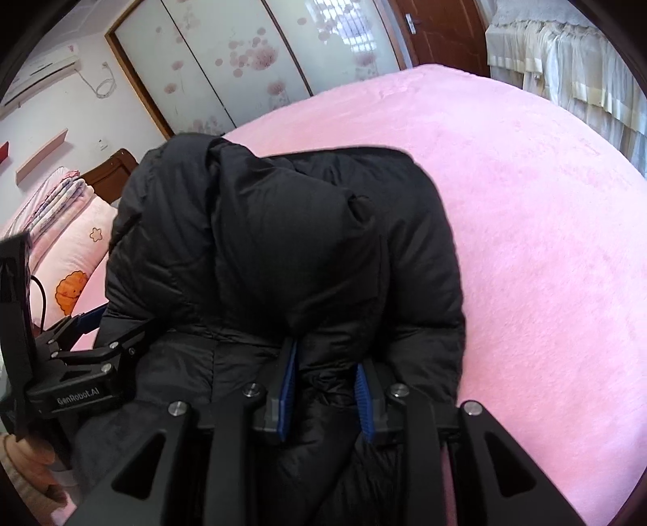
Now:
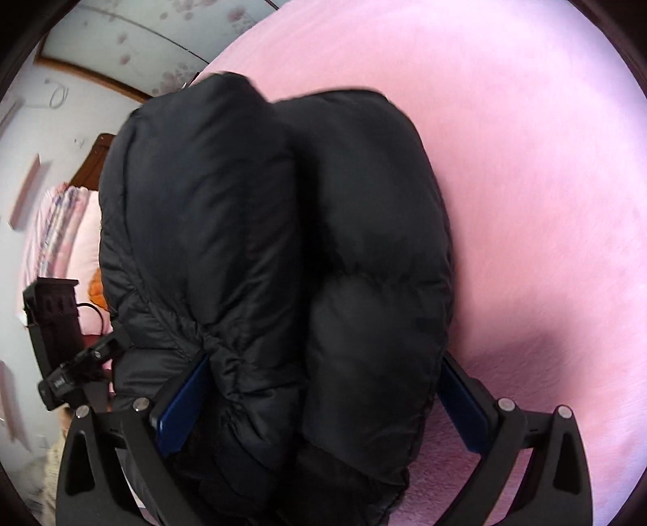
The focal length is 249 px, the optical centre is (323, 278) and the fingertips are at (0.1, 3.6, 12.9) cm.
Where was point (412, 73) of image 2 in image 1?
[431, 165]
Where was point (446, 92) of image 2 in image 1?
[457, 181]
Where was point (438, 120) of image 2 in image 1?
[450, 200]
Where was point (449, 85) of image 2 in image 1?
[462, 177]
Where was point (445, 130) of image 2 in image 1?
[456, 207]
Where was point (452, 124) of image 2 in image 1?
[461, 203]
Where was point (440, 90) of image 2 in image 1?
[453, 179]
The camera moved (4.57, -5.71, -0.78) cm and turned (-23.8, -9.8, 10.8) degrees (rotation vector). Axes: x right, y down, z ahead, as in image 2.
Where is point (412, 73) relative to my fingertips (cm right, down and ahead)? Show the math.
Match in image 1: (431, 165)
Lens distortion: too large to triangulate
Depth ≈ 15.9 cm
Right of the camera ≈ 8.2 cm
Down from the camera ≈ -18.9 cm
From the fingertips = (right, down, depth) − fingertips = (8.2, -18.9, 15.9) − (0.1, 3.6, 12.9) = (8.1, -22.5, 3.0) cm
Would closing now pinch that exact spot? no
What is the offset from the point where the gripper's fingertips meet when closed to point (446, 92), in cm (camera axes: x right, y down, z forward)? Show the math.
Match in image 1: (457, 181)
Lens distortion: too large to triangulate
Depth ≈ 13.9 cm
Right of the camera ≈ 9.8 cm
Down from the camera ≈ -14.9 cm
From the fingertips = (right, down, depth) − fingertips = (9.8, -14.9, 13.9) − (0.1, 3.6, 12.9) = (9.7, -18.5, 1.0) cm
Would closing now pinch that exact spot? no
